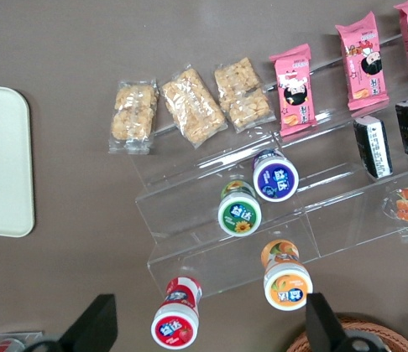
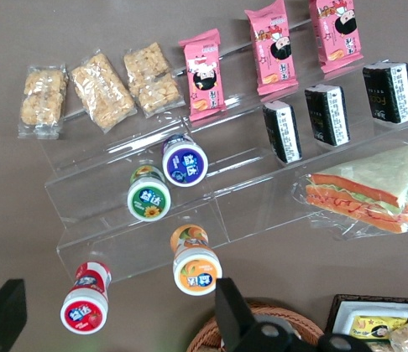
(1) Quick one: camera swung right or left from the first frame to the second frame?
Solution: Right
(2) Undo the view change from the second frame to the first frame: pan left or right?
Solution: Right
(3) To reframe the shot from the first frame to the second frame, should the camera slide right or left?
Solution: Right
